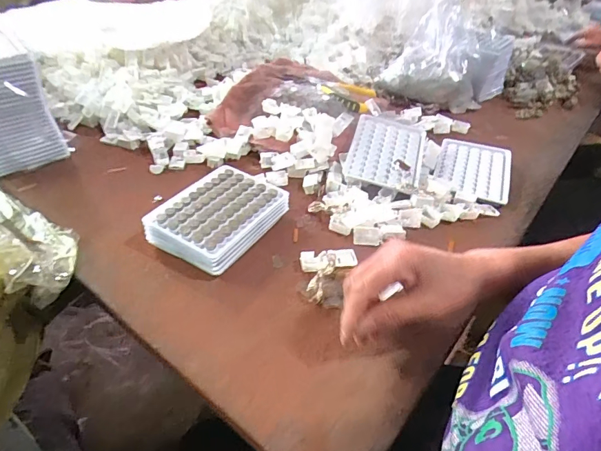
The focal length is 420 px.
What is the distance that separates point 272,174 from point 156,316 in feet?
0.783

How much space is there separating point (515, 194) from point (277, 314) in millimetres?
363

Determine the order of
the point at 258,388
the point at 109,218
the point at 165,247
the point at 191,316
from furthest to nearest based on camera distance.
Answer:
the point at 109,218
the point at 165,247
the point at 191,316
the point at 258,388

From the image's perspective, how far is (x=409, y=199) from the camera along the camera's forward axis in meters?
0.515

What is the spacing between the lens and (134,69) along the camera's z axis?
0.681 metres

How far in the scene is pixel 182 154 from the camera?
559mm

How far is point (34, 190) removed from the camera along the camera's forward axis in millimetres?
483

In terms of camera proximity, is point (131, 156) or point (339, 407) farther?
point (131, 156)

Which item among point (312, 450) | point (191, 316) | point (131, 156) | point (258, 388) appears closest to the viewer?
point (312, 450)

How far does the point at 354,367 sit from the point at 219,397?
108mm

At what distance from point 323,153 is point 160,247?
24.8 centimetres

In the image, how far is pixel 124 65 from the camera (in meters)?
0.664

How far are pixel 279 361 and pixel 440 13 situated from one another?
0.694 metres

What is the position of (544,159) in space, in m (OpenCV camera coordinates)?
(0.367, -0.099, 0.630)

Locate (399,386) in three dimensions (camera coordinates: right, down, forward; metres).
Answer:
(0.078, 0.126, 0.329)

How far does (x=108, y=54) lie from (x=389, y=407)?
2.102ft

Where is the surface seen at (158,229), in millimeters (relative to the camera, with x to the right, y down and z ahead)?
(-139, 4, 411)

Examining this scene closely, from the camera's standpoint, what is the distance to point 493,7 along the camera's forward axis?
4.280 feet

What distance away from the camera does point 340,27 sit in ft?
3.235

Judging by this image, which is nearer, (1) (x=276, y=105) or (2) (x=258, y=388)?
(2) (x=258, y=388)

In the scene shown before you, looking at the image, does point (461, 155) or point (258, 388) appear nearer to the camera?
point (258, 388)

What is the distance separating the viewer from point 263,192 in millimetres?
464

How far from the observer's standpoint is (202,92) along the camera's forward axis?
2.263 ft
